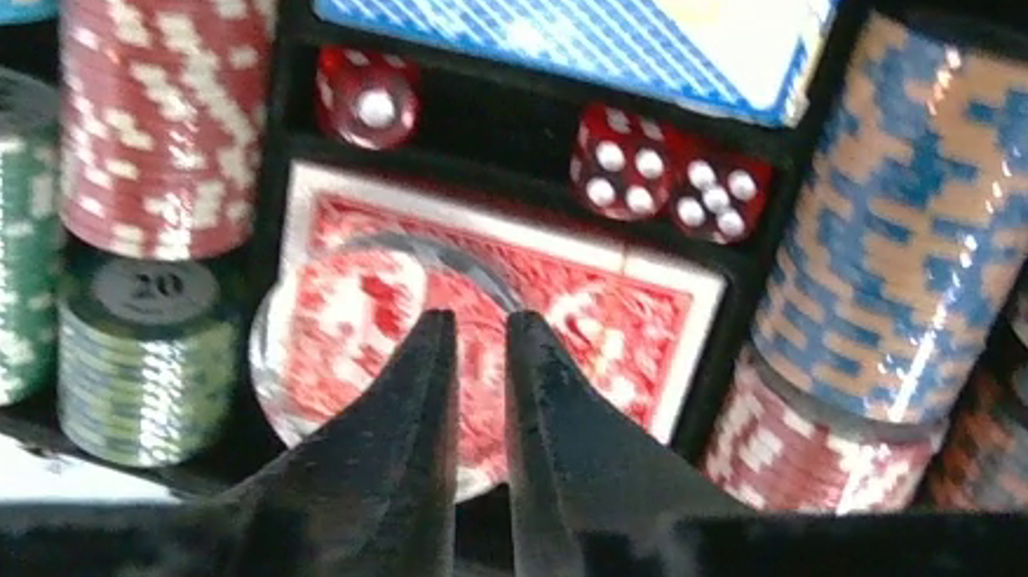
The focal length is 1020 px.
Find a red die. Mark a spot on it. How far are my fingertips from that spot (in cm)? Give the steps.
Where the fingertips would meet: at (477, 332), depth ≈ 14.9 cm
Red die: at (367, 80), depth ≈ 19.8 cm
Ahead = object depth − fingertip depth = 19.8 − 14.9 = 4.9 cm
Right of the fingertips ≈ -2.2 cm
Down from the fingertips ≈ -4.3 cm
Straight-line distance = √(ahead² + right² + down²) = √(4.9² + (-2.2)² + (-4.3)²) = 6.9 cm
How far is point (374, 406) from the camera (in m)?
0.11
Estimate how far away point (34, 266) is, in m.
0.22
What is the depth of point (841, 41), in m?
0.17
